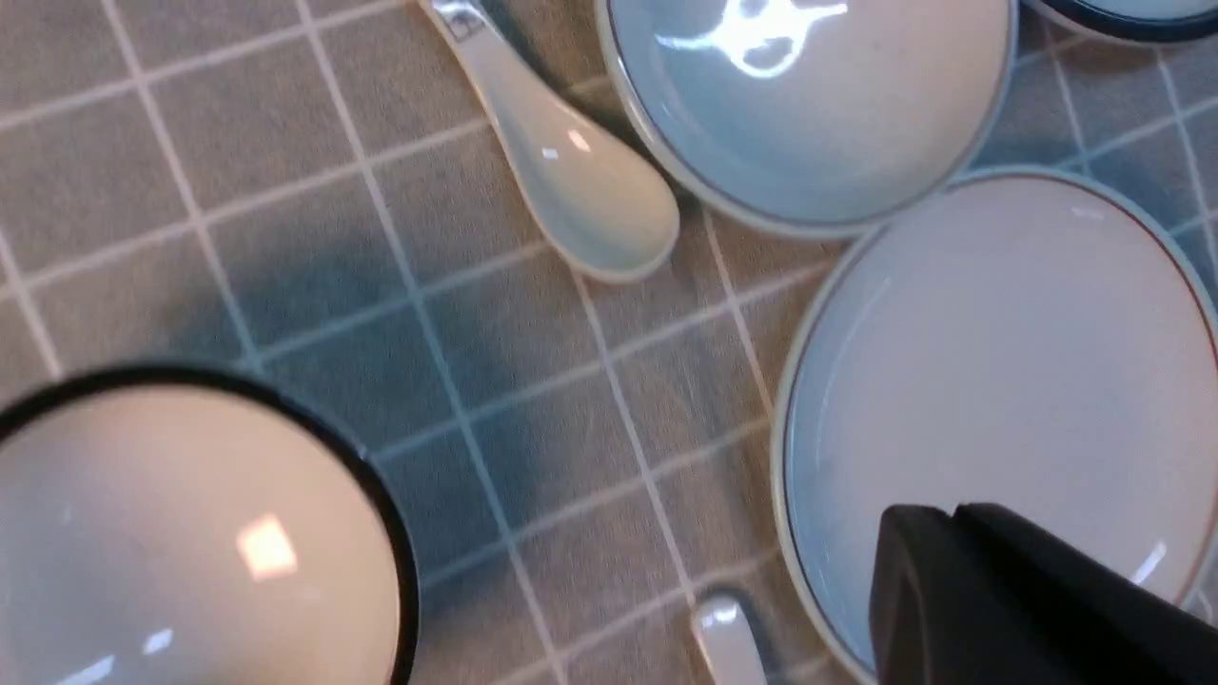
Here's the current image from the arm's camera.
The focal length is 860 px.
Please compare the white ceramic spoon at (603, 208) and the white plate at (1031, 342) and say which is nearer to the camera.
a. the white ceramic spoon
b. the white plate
a
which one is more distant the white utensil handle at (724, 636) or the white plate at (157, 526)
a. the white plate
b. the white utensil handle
b
